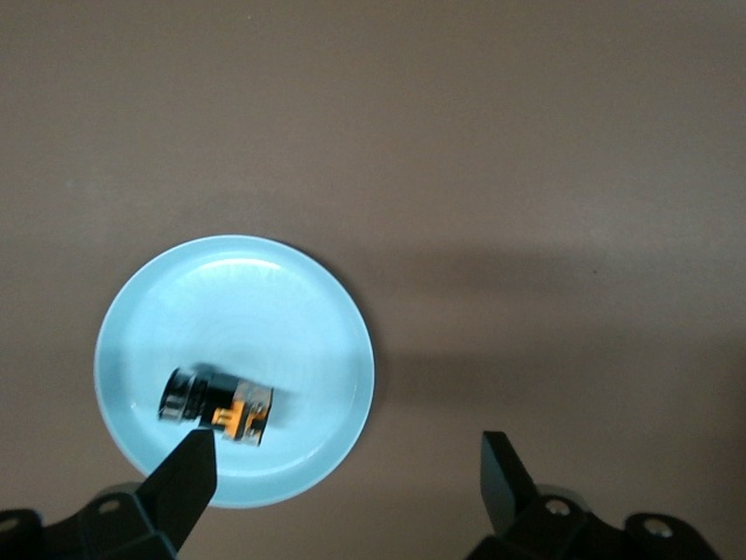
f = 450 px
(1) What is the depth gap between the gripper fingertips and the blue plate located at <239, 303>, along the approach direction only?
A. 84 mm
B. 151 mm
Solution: B.
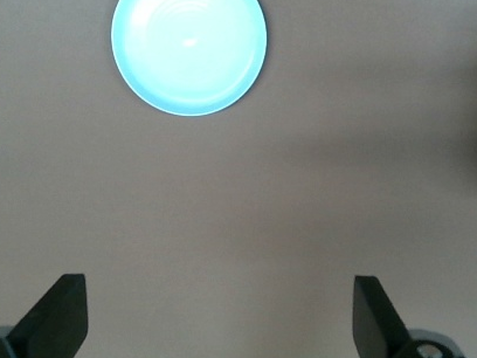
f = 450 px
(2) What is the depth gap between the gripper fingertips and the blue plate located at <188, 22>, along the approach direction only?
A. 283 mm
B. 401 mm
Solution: B.
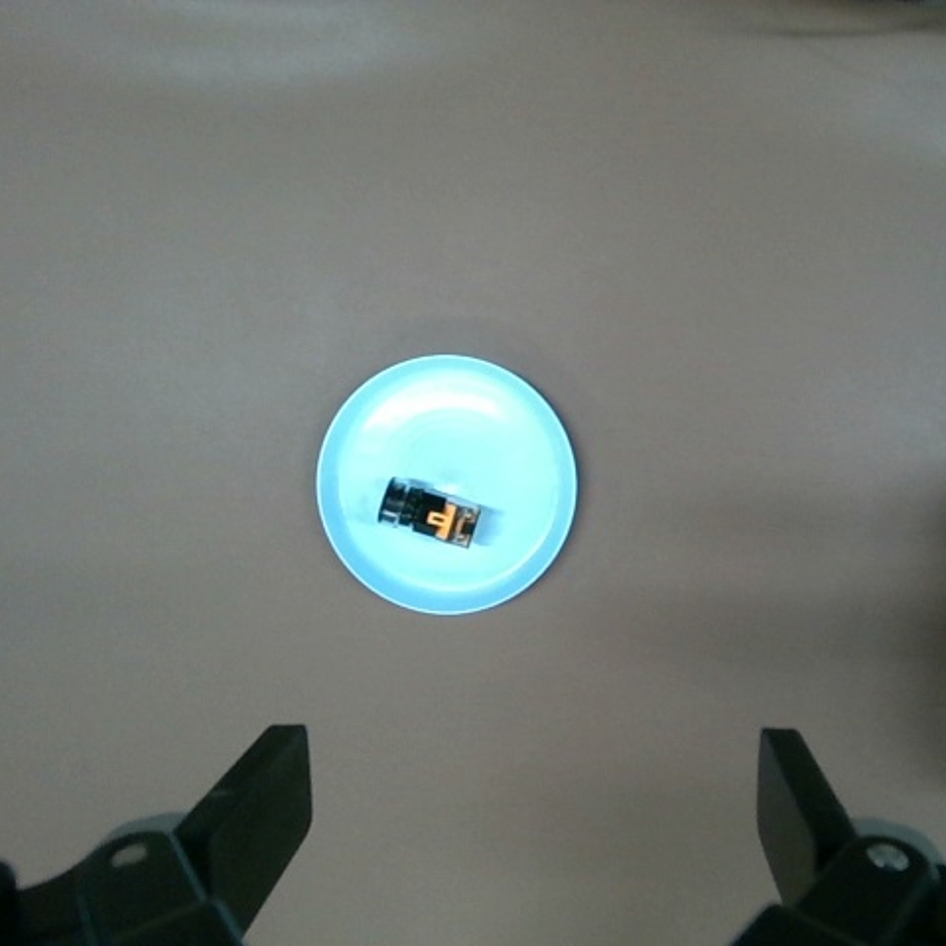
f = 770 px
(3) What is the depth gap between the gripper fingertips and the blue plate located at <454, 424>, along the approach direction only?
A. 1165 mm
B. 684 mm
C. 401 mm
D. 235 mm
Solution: C.
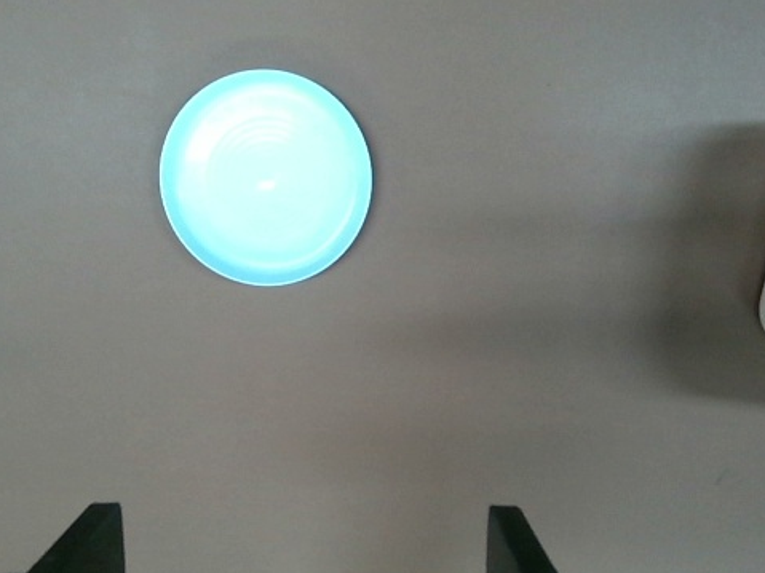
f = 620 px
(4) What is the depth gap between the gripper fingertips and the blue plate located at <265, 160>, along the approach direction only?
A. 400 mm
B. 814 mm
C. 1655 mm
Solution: A.
